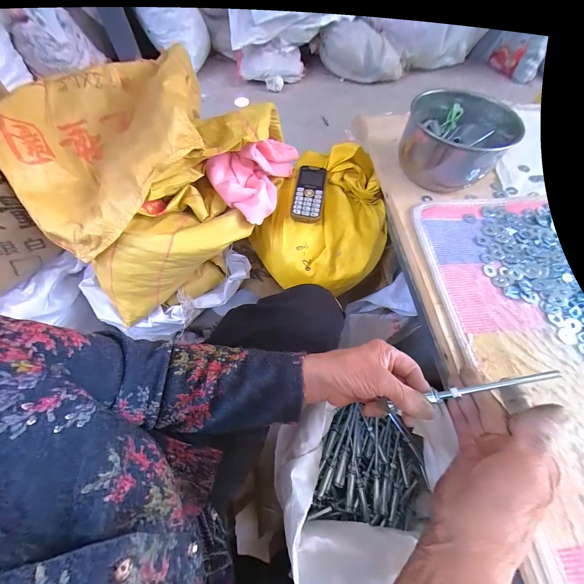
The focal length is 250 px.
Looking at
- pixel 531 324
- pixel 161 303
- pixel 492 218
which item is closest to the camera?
pixel 531 324

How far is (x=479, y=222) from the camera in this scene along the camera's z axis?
410 mm

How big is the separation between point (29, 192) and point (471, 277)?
0.631 meters

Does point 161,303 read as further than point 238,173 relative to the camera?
Yes

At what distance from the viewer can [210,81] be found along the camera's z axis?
161.6 centimetres

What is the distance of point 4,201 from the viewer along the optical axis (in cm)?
36.2

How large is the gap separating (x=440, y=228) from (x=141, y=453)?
1.568 feet

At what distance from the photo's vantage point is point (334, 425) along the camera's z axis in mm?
463

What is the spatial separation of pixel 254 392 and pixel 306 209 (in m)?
0.339

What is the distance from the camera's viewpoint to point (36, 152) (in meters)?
0.357

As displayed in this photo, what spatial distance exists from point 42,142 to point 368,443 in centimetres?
71.1

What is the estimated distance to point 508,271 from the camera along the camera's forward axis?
36.2cm

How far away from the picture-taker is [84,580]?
5.66 inches

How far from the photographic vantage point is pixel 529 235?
0.395 m

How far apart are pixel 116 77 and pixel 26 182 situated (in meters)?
0.233

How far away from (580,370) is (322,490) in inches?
15.17

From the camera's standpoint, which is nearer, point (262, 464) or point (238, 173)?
point (238, 173)

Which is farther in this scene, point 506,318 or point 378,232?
point 378,232

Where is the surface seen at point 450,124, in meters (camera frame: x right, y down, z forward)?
(0.297, -0.314, 0.469)

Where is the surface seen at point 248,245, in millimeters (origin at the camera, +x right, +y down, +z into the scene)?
(-96, -103, 548)

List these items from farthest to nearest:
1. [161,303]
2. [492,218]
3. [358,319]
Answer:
1. [358,319]
2. [161,303]
3. [492,218]

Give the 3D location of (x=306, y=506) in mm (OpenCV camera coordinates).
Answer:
(19, 284, 331)

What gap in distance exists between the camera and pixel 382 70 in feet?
6.961
